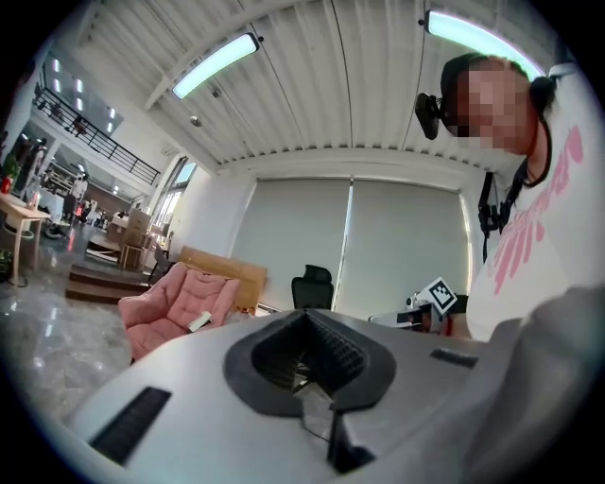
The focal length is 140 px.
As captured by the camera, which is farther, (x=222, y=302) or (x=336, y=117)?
(x=336, y=117)

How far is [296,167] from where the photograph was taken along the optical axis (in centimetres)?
208.6

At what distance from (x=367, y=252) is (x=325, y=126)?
5.516 feet

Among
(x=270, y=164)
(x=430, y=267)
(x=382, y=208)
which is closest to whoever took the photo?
(x=430, y=267)

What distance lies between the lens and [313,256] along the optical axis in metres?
1.753

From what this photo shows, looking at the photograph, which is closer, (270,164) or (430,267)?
(430,267)

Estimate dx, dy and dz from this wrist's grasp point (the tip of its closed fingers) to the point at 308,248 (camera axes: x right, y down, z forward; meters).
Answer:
(0.044, 0.022, 1.690)

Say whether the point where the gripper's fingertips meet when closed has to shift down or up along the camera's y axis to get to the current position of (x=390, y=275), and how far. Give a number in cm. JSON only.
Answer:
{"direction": "down", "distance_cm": 32.4}

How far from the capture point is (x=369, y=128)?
1.405 m

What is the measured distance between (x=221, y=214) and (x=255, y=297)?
5.060 feet

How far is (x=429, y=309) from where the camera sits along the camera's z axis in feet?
0.682

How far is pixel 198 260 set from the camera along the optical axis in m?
1.970

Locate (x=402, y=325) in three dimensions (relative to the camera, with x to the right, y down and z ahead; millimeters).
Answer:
(184, 158, 216)

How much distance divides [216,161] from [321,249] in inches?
110.08

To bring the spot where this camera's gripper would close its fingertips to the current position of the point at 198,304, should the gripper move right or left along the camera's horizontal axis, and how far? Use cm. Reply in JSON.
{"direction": "left", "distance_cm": 82.1}

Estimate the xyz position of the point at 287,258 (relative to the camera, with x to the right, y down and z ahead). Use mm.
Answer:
(-216, 212, 1829)

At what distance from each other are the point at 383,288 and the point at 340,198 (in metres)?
1.274

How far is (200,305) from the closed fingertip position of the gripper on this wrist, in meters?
1.197

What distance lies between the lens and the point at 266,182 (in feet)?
7.762

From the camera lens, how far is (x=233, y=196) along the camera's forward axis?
2270mm

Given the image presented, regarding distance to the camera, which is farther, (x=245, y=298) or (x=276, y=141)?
(x=276, y=141)

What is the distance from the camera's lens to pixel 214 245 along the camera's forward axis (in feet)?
6.776

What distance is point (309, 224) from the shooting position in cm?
189.0

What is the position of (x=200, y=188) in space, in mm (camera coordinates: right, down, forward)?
(-2297, -1192, 2657)

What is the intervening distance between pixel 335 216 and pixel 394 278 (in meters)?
1.051

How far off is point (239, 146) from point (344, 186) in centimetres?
188.8

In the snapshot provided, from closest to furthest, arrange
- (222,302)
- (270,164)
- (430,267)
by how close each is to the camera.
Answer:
1. (222,302)
2. (430,267)
3. (270,164)
